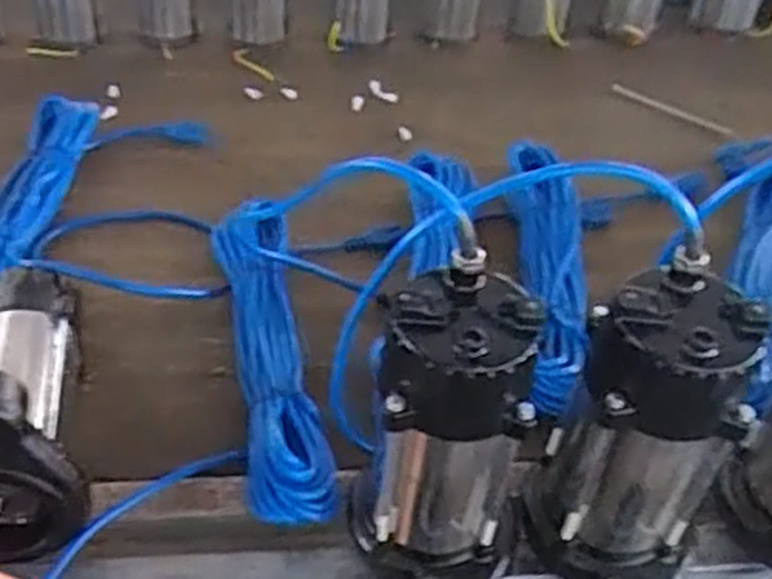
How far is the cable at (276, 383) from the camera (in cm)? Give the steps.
Edges: (251, 201), (296, 525)
True span ≈ 27.6 cm
Apparent span = √((296 − 251)² + (525 − 201)²) = 327 px
Focal length ≈ 900 px
Depth = focal length × true span ÷ apparent span = 900 × 27.6 ÷ 327 = 76.0 cm
